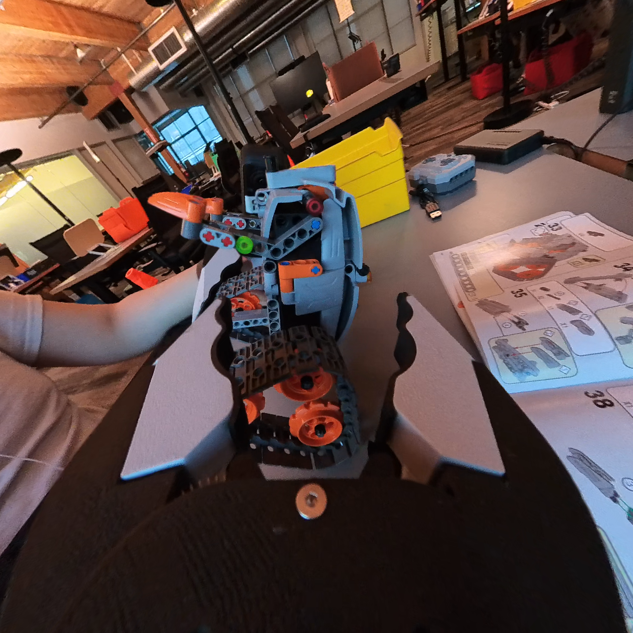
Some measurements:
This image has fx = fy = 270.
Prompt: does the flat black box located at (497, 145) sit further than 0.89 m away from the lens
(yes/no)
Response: No.

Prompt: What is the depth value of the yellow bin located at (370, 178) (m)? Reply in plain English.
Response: Depth: 0.382 m.

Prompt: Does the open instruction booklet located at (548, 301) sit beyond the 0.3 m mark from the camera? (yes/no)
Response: No.

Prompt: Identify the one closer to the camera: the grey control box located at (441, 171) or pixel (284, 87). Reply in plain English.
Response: The grey control box located at (441, 171) is the nearer one.

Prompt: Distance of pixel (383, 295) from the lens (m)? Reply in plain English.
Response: Approximately 0.291 m.

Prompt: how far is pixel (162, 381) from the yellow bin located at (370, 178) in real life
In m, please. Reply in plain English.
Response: It's about 0.393 m.

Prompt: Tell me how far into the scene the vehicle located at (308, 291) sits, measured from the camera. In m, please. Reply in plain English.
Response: I'd estimate 0.154 m.

